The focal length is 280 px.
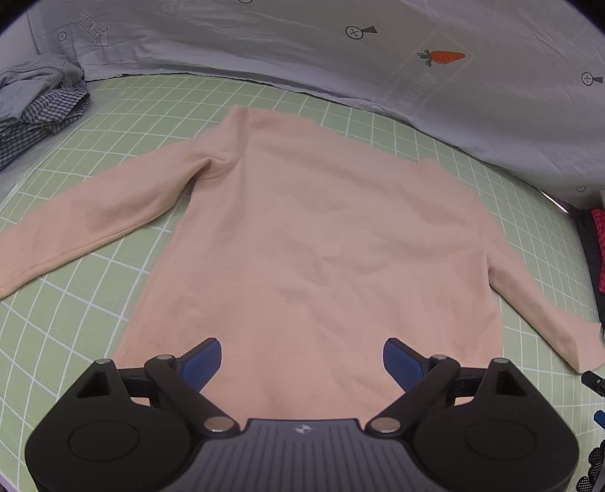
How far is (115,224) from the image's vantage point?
234mm

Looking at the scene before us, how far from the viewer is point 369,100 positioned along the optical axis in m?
0.40

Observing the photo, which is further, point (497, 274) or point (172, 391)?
point (497, 274)

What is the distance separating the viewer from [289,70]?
38.7 centimetres

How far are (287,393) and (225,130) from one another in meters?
0.31

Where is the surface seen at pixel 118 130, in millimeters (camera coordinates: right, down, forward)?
(-260, -208, 301)

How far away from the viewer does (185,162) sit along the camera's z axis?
10.97 inches

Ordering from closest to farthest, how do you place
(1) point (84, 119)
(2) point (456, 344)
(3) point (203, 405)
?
(3) point (203, 405), (2) point (456, 344), (1) point (84, 119)

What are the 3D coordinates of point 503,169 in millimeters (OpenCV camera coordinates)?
(392, -207, 416)

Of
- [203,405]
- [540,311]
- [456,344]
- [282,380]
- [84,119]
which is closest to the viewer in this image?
[203,405]

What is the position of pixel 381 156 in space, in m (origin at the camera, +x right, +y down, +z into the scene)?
(0.107, -0.161, 0.345)

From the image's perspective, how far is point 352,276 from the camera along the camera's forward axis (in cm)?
24.4

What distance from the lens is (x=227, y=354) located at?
20.5 cm

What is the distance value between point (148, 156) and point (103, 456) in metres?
0.33

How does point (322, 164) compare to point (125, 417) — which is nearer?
point (125, 417)

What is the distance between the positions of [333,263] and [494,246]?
0.24 metres

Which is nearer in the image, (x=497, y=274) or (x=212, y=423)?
(x=212, y=423)

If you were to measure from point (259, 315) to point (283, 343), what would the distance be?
30 millimetres

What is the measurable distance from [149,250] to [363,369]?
212mm

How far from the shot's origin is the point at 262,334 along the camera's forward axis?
213 millimetres

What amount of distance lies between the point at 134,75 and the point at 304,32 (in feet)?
1.13

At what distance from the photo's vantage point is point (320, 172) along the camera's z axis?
30.8 cm
